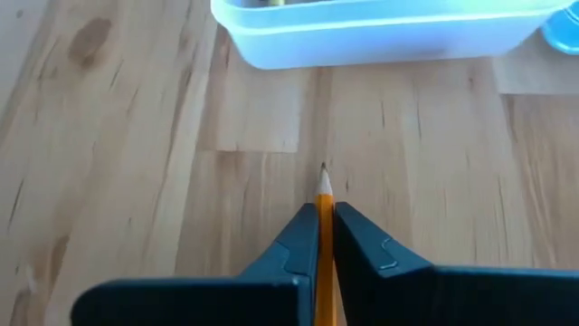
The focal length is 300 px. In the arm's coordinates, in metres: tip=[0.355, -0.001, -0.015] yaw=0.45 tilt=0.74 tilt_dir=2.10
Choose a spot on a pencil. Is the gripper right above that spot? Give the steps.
Pencil: at (324, 198)
Going straight down, the gripper lands at: (320, 214)
Error right in the picture ≈ 0.001 m
Error up in the picture ≈ 0.003 m
Picture right, in the arm's axes = (cos(yaw), sin(yaw)) = (cos(0.45), sin(0.45)) = (0.900, 0.435)
Picture up, in the arm's axes = (-sin(yaw), cos(yaw)) = (-0.435, 0.900)
Move = error right × picture right + error up × picture up = 0.001 × (0.900, 0.435) + 0.003 × (-0.435, 0.900) = (0.000, 0.003) m
New position = tip + move = (0.355, -0.001) + (0.000, 0.003) = (0.355, 0.002) m
Distance to move = √(0.000² + 0.003²) = 0.003 m
Lined up (within 0.02 m)? 0.003 < 0.02, so yes
